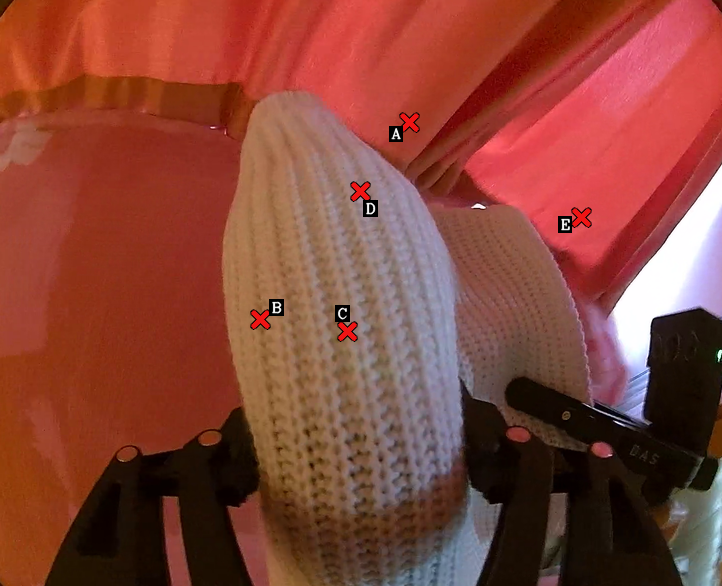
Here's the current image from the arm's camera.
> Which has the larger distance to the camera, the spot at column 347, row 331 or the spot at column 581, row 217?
The spot at column 581, row 217.
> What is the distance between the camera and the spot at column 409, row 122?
37.2 centimetres.
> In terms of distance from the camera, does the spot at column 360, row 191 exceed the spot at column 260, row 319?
Yes.
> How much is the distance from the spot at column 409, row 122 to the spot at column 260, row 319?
38.7 centimetres.
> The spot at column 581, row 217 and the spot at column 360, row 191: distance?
72.8 centimetres.
